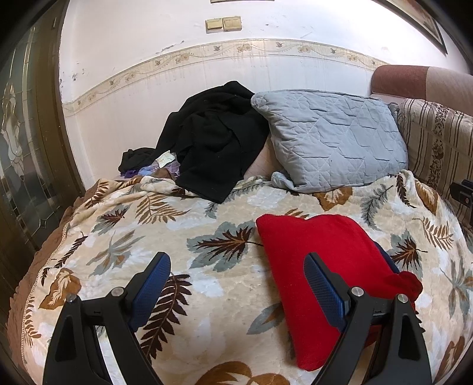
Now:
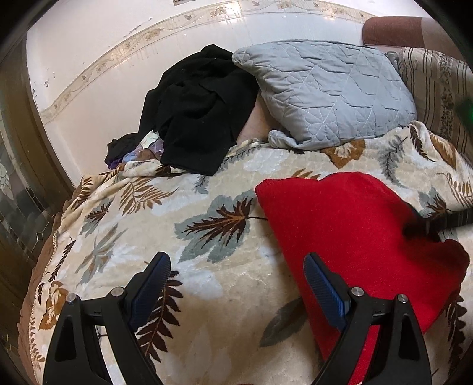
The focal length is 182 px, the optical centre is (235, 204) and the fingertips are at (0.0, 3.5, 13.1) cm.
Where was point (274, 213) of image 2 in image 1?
[269, 241]
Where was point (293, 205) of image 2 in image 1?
[282, 237]
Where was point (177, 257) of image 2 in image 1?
[188, 265]
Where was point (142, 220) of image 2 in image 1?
[158, 231]
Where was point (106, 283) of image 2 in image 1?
[125, 277]
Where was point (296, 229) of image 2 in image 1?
[284, 255]
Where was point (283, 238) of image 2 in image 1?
[273, 260]
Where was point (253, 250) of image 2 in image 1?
[249, 266]
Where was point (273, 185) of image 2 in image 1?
[270, 219]
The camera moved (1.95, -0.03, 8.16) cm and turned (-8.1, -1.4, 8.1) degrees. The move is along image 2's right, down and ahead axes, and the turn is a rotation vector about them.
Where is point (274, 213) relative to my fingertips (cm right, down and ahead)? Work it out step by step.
Same point in image 1: (269, 241)
Lens distortion: small
With the camera's turn undone = (269, 241) rotated by (8.1, 1.4, -8.1) degrees = (276, 210)
Parallax in y = 210 − 213 = -3 px, too small to triangulate
Depth ≈ 21.0 cm
Right of the camera = (x − centre x) × depth / focal length = (274 − 235) × 21.0 / 182 = 4.5 cm
Down from the camera = (y − centre y) × depth / focal length = (213 − 204) × 21.0 / 182 = 1.0 cm
Offset = (right, down, depth) − fingertips = (4.5, 1.0, 21.0) − (0.0, 3.5, 13.1) = (4.5, -2.5, 7.9) cm
Is that point where the fingertips would close? no
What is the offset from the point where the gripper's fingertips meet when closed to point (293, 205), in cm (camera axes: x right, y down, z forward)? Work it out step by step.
Same point in image 1: (282, 237)
Lens distortion: small
With the camera's turn undone = (282, 237) rotated by (8.1, 1.4, -8.1) degrees = (288, 204)
Parallax in x = 288 − 293 = -5 px, too small to triangulate
Depth ≈ 19.2 cm
Right of the camera ≈ 6.3 cm
Down from the camera ≈ 0.1 cm
Offset = (right, down, depth) − fingertips = (6.3, 0.1, 19.2) − (0.0, 3.5, 13.1) = (6.3, -3.4, 6.1) cm
Is that point where the fingertips would close? no
